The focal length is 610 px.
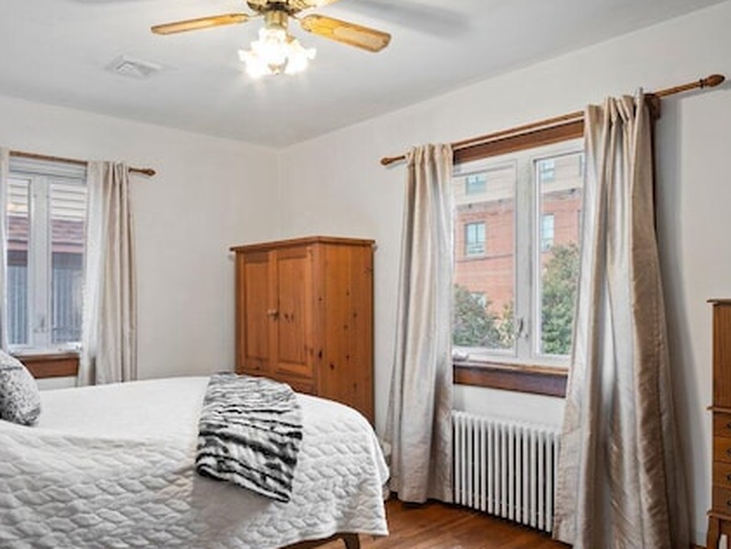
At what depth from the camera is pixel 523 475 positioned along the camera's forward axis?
3.23 m

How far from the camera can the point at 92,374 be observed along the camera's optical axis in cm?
378

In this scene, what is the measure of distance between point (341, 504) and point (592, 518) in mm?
1182

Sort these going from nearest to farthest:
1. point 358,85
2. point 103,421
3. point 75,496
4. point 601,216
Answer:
point 75,496 → point 103,421 → point 601,216 → point 358,85

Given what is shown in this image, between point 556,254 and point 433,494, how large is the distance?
5.15ft

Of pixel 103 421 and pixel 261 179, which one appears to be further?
pixel 261 179

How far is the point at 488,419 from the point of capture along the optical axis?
3.42m

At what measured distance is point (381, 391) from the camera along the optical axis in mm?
4110

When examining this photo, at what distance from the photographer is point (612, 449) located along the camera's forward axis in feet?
9.41

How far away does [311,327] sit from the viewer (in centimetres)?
384

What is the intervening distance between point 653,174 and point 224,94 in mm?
2395

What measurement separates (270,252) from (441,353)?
1.41 meters

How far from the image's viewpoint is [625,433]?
2794 mm

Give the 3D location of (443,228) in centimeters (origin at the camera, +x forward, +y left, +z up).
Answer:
(367, -46, 27)

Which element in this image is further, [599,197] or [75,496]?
[599,197]

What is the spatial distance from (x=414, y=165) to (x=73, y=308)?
238cm

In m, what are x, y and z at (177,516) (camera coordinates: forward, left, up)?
(2.09, 0.66, -0.86)

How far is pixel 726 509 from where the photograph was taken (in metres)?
2.38

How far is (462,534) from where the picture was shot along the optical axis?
3.14 meters

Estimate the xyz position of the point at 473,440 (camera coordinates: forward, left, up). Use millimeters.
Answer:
(3479, -610, -948)

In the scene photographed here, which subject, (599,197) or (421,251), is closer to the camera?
(599,197)

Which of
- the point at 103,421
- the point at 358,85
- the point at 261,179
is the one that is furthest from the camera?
the point at 261,179

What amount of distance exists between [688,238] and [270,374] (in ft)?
8.67
